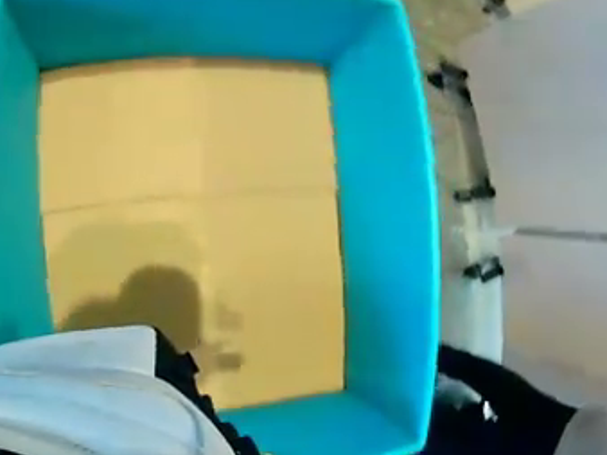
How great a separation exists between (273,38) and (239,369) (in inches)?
12.62

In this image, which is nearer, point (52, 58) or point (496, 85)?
point (52, 58)

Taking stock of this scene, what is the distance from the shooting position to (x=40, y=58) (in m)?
0.26

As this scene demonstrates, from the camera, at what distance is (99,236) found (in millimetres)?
299

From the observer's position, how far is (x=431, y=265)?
26.6cm

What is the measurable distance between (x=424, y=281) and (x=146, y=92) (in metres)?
0.29

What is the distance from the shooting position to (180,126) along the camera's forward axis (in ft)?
1.09

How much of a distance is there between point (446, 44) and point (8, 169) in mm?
1820

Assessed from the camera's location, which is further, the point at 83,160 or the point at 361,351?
the point at 361,351

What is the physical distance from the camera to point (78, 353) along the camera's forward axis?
10.3cm

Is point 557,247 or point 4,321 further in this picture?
point 557,247

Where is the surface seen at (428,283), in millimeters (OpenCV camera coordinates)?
(93, 37, 270)

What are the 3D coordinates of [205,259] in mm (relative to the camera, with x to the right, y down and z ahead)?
(-88, 28, 334)

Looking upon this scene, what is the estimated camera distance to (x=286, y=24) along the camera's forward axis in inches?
12.07

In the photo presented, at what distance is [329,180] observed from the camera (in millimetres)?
385

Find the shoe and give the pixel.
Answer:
(85, 450)

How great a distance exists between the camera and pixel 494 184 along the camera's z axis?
142.8cm

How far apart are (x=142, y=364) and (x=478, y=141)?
1.75 m
